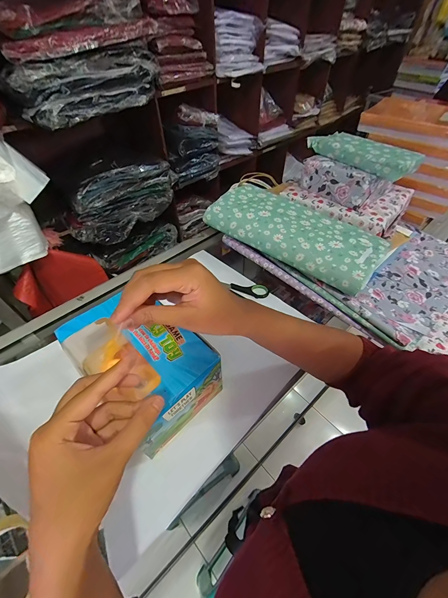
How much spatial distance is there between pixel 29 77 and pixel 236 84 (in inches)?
26.56

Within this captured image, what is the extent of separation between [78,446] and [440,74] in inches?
65.29

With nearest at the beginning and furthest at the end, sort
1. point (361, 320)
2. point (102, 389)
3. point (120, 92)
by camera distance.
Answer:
point (102, 389)
point (361, 320)
point (120, 92)

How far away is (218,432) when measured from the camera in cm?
34.3

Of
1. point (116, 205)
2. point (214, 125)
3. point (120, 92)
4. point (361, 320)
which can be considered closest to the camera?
point (361, 320)

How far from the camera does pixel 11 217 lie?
2.367ft

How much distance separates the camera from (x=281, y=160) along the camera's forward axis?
1443 mm

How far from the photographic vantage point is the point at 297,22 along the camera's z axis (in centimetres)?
104.9

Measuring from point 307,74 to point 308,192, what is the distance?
3.324ft

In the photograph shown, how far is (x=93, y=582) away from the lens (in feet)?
0.571

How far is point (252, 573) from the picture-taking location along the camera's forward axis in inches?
7.41

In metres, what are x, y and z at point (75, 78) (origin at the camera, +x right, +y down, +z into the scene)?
(-0.367, -0.544, 0.641)

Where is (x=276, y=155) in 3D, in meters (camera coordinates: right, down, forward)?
(0.280, -0.762, 1.379)

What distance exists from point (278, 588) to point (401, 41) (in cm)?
216.5

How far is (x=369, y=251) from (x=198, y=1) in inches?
35.87

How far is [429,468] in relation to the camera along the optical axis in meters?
0.183

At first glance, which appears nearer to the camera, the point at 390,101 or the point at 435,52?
the point at 390,101

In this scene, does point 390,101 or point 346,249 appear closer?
point 346,249

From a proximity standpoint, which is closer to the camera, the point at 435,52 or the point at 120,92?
the point at 120,92

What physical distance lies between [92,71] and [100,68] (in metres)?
0.024

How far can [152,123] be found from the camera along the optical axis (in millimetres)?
889

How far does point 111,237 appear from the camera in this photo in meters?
0.955

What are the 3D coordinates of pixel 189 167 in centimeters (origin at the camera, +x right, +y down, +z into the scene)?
(-13.7, -52.5, 103.9)
